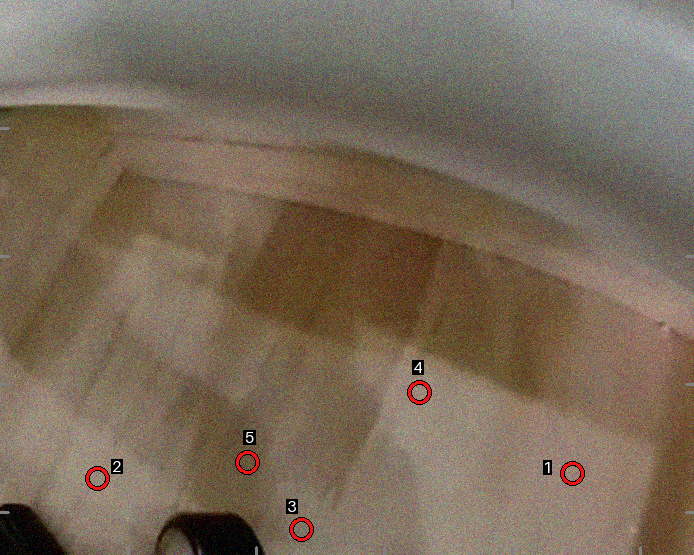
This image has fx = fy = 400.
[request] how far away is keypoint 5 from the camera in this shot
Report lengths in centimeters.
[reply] About 12cm
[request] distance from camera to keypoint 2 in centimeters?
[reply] About 12cm
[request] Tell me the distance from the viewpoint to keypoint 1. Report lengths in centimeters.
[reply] About 13cm
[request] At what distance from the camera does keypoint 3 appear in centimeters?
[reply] About 11cm
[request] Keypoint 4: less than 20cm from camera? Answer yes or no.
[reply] Yes
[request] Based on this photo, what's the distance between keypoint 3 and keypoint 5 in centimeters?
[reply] About 3cm
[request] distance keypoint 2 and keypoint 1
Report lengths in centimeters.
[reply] About 17cm
